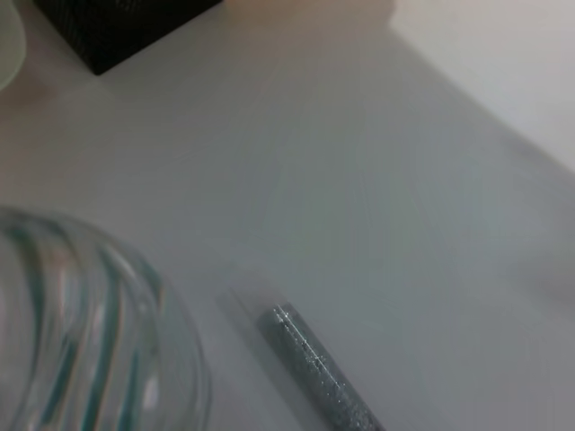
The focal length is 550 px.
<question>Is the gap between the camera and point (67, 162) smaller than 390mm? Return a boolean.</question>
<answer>true</answer>
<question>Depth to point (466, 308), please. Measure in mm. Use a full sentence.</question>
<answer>Along the camera's viewing axis, point (466, 308) is 218mm out.</answer>
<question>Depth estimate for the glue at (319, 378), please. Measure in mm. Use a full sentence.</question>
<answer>The range from the camera to the glue at (319, 378) is 202mm.</answer>
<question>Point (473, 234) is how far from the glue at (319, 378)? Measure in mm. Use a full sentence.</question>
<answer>The 3D distance between the glue at (319, 378) and point (473, 234) comes to 88mm.</answer>
